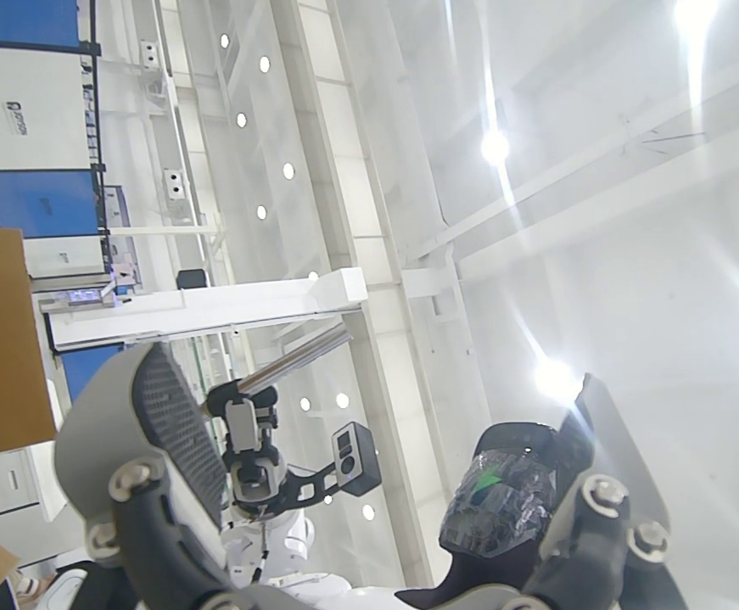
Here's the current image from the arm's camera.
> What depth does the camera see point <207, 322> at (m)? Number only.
5.59
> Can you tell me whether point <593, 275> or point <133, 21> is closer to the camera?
point <593, 275>
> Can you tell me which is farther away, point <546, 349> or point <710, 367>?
point <546, 349>
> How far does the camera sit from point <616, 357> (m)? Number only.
3.81
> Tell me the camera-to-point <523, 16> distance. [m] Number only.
4.02
